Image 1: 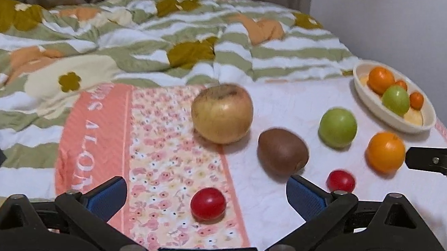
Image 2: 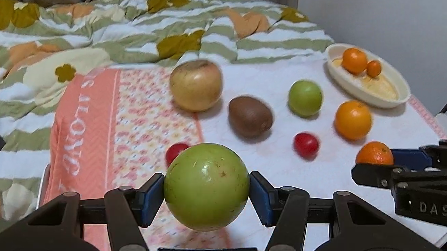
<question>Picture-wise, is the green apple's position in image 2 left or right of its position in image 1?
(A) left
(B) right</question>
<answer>(A) left</answer>
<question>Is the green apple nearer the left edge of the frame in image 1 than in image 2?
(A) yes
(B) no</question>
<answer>(B) no</answer>
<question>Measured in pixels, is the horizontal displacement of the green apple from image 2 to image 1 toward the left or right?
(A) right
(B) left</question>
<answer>(A) right</answer>
